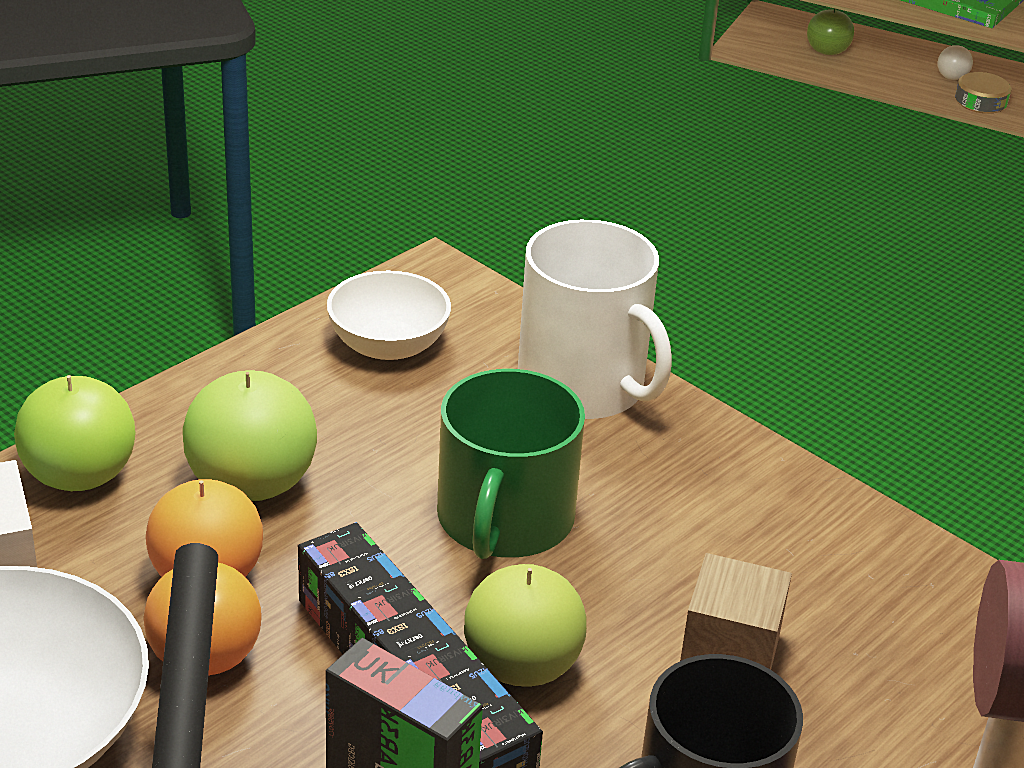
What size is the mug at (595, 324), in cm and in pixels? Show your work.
Real size ≈ 13.3 cm
Edge pixels: (595, 220), (595, 418)
Size in pixels = 418 − 220 = 198 px
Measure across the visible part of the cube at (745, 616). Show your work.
Real size ≈ 5.1 cm
Edge pixels: (689, 605), (781, 624)
Size in pixels = √((781 − 689)² + (624 − 605)²) = 94 px
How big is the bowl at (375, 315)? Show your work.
Real size ≈ 8.2 cm
Edge pixels: (329, 315), (448, 315)
Size in pixels = 448 − 329 = 119 px
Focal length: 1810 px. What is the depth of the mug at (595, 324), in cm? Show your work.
Distance = focal length × real size ÷ size in pixels = 1810 × 13.3 ÷ 198 = 121.6 cm
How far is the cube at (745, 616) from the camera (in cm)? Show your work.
Distance = focal length × real size ÷ size in pixels = 1810 × 5.1 ÷ 94 = 98.2 cm
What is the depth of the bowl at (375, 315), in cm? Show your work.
Distance = focal length × real size ÷ size in pixels = 1810 × 8.2 ÷ 119 = 124.7 cm
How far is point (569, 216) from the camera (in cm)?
259.8
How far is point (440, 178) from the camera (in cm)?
266.4
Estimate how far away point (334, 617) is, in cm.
101.2
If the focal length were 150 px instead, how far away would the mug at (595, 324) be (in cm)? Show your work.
Distance = focal length × real size ÷ size in pixels = 150 × 13.3 ÷ 198 = 10.1 cm
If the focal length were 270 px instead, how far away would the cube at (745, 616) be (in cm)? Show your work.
Distance = focal length × real size ÷ size in pixels = 270 × 5.1 ÷ 94 = 14.6 cm
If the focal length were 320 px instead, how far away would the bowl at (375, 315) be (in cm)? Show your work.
Distance = focal length × real size ÷ size in pixels = 320 × 8.2 ÷ 119 = 22.1 cm
